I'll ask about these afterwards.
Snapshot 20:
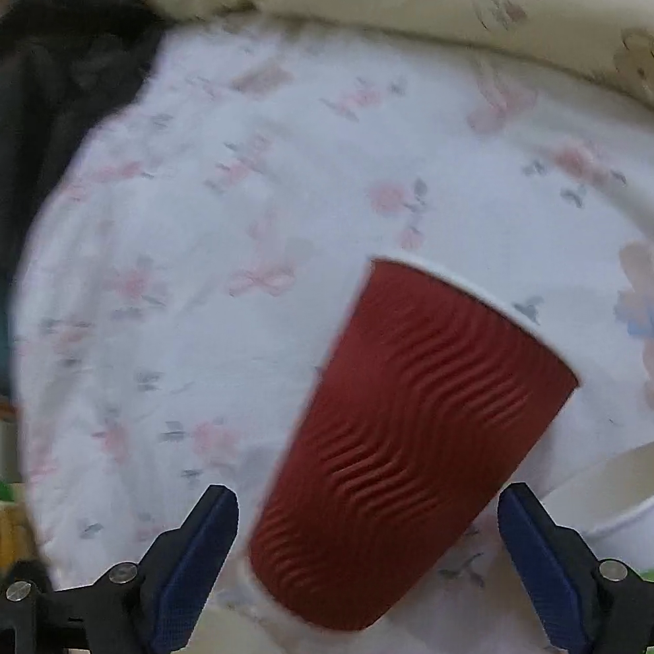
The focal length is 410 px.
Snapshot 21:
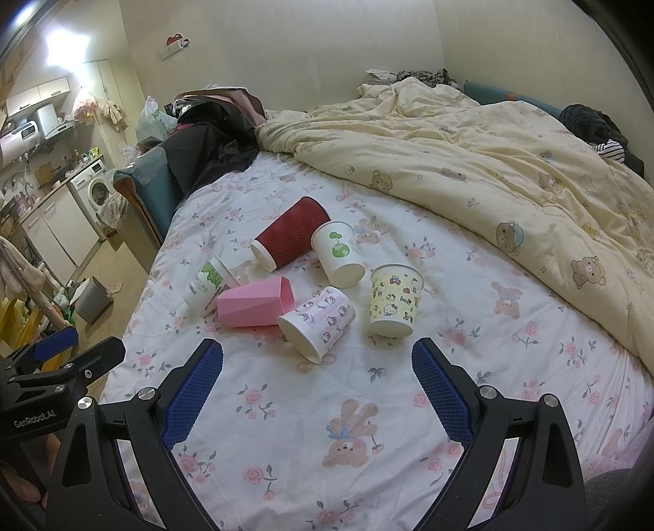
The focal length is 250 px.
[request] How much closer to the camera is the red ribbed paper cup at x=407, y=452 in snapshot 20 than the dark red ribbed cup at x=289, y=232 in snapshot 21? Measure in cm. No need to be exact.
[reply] 29 centimeters
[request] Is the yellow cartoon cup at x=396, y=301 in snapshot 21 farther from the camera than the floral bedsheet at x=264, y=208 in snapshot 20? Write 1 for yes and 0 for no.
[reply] 1
